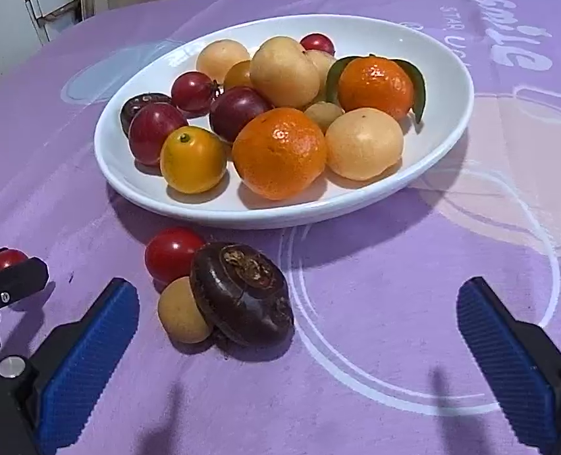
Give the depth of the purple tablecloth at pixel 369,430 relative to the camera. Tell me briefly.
About 5.5 inches.
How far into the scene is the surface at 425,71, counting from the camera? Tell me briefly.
10.6 inches or so.
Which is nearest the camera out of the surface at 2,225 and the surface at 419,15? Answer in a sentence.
The surface at 2,225 is nearer.
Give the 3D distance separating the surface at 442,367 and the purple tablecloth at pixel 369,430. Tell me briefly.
Straight line: 1.6 inches.
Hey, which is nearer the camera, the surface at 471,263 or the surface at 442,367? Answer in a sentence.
It's the surface at 442,367.
